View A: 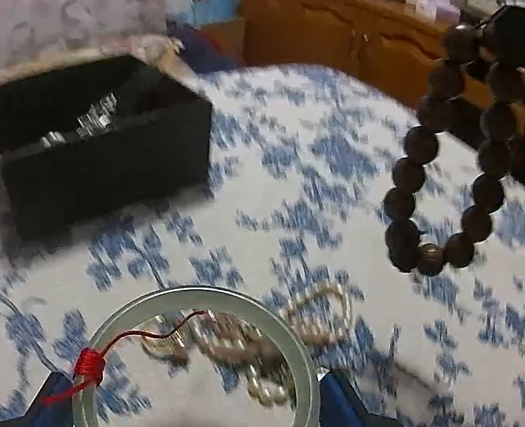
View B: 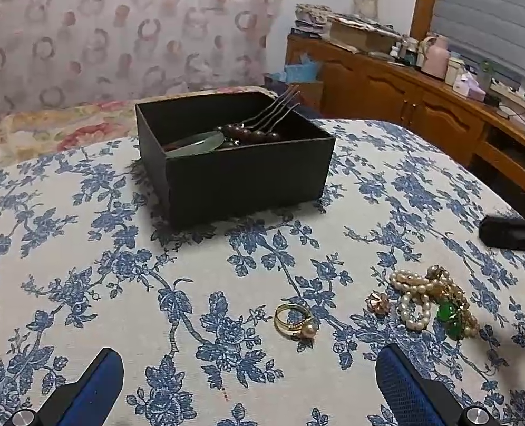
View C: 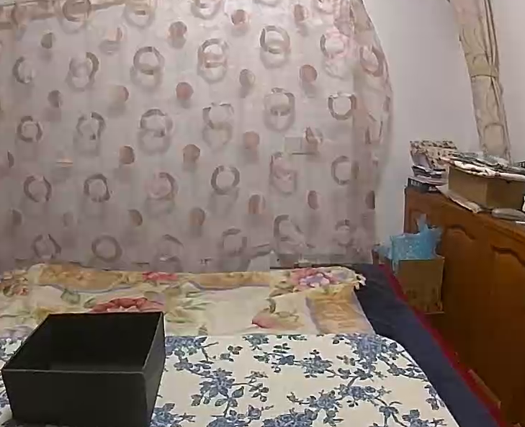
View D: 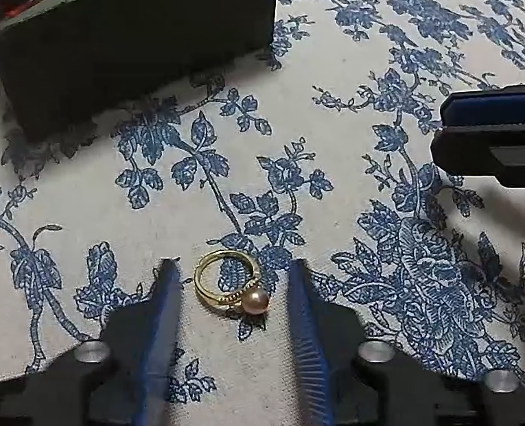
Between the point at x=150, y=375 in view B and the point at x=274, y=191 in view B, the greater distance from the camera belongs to the point at x=274, y=191 in view B.
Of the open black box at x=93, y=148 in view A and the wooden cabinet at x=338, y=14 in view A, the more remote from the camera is the wooden cabinet.
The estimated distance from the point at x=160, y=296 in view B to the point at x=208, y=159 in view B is 88 millimetres.
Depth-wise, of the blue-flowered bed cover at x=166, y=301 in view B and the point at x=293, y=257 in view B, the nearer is the blue-flowered bed cover at x=166, y=301 in view B.
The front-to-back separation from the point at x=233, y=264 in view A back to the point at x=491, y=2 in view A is 1186 millimetres.
